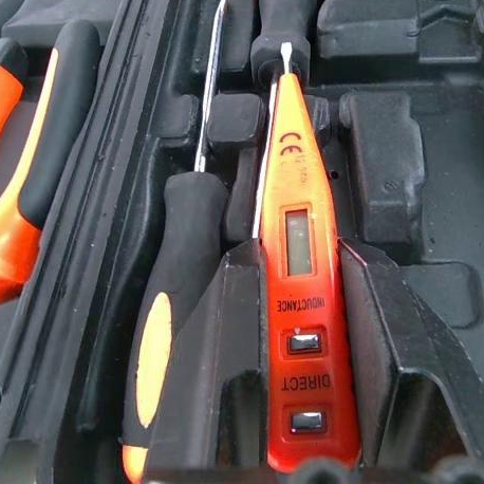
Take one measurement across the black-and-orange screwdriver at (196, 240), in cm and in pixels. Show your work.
Physical span ≈ 1.6 cm
Edge pixels: (164, 234), (220, 246)
Apparent span = √((220 − 164)² + (246 − 234)²) = 57 px
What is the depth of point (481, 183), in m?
0.127
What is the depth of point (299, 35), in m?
0.142
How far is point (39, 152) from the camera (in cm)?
12.5
